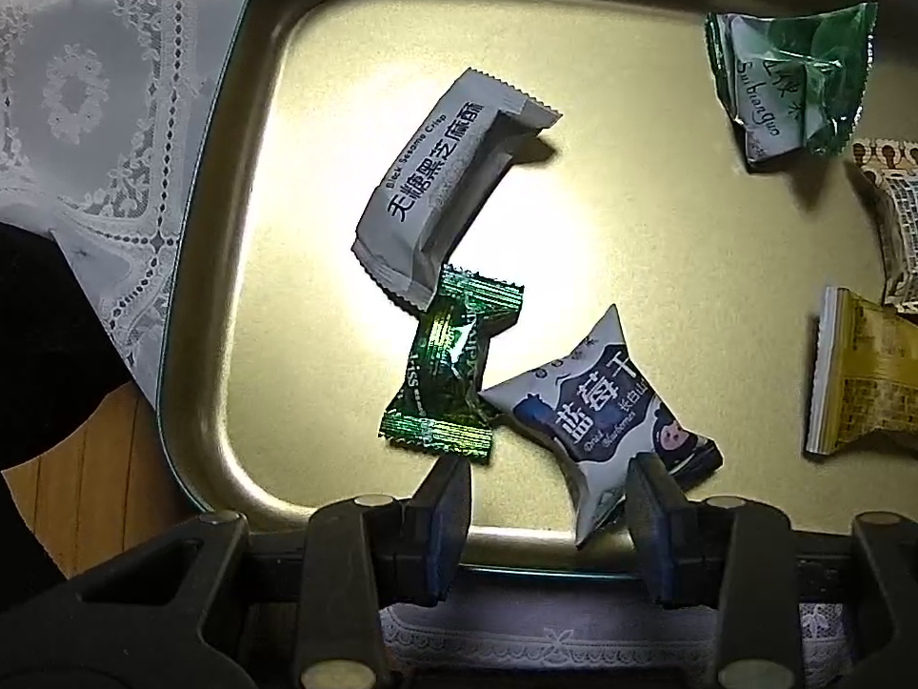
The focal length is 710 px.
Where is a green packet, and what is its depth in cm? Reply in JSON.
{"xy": [790, 84], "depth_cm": 22.4}
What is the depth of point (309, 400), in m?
0.21
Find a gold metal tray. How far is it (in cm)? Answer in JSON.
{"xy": [257, 215], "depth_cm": 22.6}
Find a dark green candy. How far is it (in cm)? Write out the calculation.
Position in the image: (443, 373)
Edge pixels: (432, 454), (473, 271)
Size in pixels = sqrt((473 - 432)^2 + (454 - 271)^2) = 188 px
Real size: about 5.8 cm
Depth = focal length * real size / size in pixels = 710 * 5.8 / 188 = 21.9 cm
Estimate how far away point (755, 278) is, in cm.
23.5
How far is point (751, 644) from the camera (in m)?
0.07
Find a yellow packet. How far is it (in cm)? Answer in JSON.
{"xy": [881, 383], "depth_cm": 20.6}
